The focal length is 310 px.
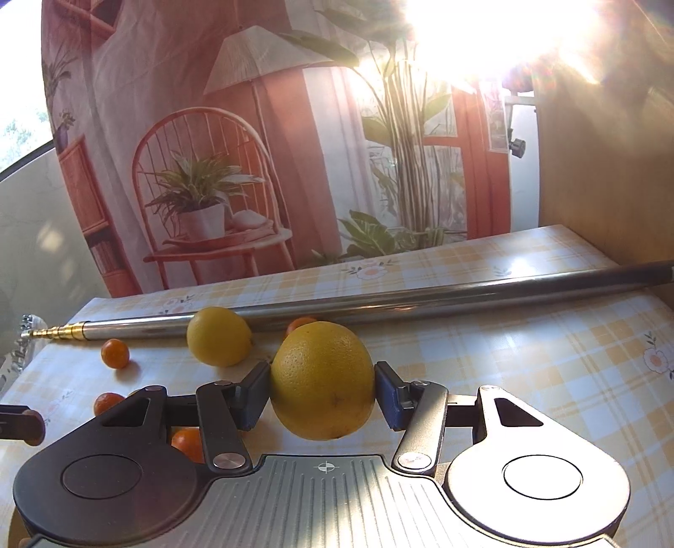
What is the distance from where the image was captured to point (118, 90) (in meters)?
0.553

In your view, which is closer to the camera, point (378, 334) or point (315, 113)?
point (378, 334)

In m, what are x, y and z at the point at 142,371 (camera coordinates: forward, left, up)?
(0.300, 0.200, -0.084)

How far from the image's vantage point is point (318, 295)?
36.1 cm

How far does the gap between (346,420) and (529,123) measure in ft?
2.879

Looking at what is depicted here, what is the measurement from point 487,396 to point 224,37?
735 mm

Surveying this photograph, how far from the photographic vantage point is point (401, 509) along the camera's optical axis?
0.145 feet

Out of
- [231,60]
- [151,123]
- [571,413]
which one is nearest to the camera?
[571,413]

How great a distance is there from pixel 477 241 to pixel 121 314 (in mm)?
557

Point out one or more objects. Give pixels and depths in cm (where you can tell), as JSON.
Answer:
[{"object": "wooden panel", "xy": [603, 169]}, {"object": "large yellow citrus", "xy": [322, 380], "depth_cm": 11.5}]

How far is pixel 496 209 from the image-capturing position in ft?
1.859

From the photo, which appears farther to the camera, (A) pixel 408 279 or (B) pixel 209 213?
(B) pixel 209 213

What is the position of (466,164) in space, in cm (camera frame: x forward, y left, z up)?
(53.9, -28.3, 25.8)

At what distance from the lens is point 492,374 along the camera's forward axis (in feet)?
0.670

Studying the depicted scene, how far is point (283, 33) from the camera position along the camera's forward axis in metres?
0.461

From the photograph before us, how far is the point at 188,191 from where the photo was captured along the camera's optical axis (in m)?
0.689

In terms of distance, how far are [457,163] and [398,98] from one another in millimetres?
171

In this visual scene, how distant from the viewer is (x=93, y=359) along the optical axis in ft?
1.104
